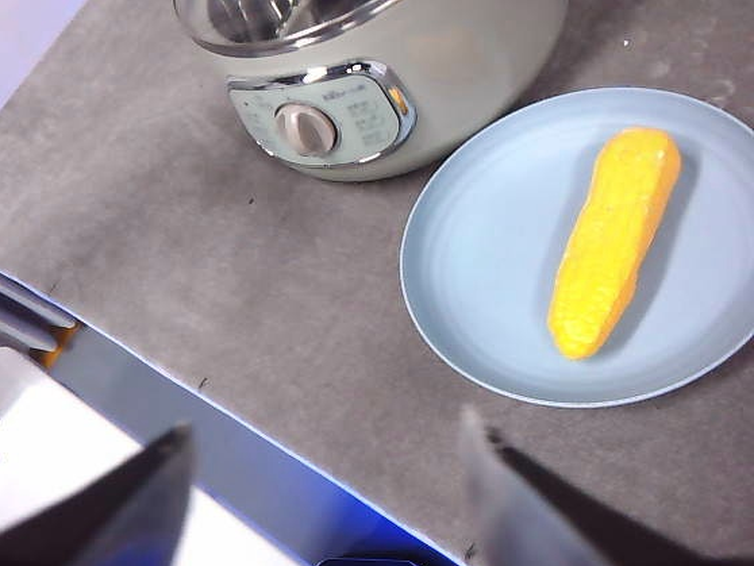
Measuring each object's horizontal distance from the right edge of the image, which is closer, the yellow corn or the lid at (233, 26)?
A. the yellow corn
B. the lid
A.
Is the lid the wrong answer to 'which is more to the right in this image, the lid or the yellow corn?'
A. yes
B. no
A.
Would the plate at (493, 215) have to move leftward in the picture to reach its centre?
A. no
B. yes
B.
